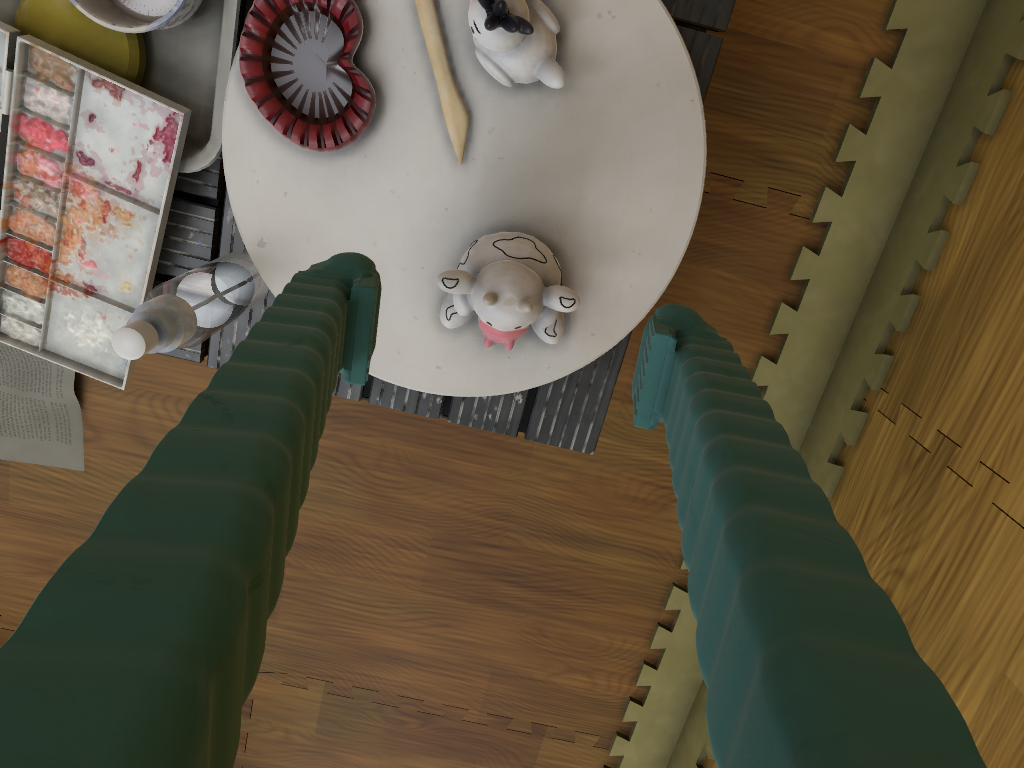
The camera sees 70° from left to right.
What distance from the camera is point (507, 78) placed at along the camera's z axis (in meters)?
0.366

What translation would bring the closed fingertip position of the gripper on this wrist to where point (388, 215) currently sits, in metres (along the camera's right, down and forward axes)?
(-0.069, -0.076, 0.109)

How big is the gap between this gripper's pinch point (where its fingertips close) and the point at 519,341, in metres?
0.134

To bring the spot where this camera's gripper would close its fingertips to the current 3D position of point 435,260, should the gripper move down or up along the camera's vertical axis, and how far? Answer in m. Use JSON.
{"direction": "up", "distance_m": 0.052}

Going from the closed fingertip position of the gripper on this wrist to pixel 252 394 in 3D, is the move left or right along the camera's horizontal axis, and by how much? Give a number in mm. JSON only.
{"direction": "left", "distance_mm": 53}

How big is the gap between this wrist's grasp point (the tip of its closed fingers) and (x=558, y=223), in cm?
13.4

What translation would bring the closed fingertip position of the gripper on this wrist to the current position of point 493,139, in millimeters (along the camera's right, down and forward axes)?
(-9, -114, 94)

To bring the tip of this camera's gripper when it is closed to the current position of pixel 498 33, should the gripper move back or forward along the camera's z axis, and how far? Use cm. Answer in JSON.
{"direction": "forward", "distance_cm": 3.4}

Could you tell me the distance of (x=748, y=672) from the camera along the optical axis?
0.105 meters

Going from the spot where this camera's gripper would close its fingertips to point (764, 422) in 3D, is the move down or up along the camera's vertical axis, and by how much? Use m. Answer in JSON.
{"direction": "down", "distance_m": 0.029}

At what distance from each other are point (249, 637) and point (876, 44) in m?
0.639

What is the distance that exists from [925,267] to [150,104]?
54.1cm

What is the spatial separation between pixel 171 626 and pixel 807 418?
0.663 meters

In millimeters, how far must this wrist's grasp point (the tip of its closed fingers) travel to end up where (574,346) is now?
139

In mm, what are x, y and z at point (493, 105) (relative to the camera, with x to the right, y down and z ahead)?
(-10, -150, 391)

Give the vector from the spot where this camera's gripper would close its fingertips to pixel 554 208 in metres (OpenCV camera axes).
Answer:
(0.025, -0.080, 0.107)

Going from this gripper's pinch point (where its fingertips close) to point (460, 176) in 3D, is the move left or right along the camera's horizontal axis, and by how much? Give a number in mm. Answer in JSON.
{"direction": "left", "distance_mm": 27}

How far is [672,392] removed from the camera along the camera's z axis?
26.1cm

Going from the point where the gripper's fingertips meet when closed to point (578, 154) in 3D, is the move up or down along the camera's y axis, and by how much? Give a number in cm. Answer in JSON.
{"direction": "up", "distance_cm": 10.7}

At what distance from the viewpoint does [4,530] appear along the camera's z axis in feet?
2.378
